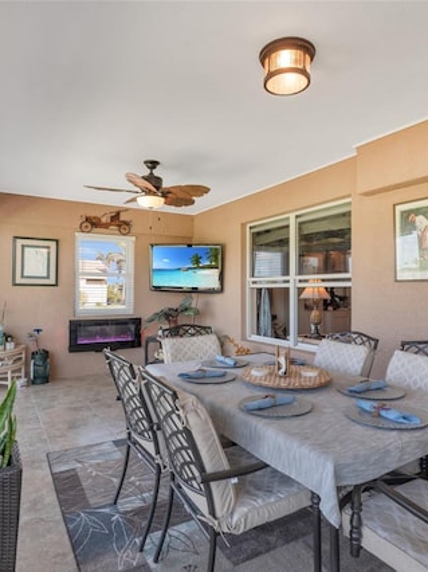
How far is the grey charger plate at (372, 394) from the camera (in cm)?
205.9
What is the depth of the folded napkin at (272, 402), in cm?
184.5
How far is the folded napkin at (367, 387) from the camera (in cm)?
214.8
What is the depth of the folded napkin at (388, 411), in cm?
167.2
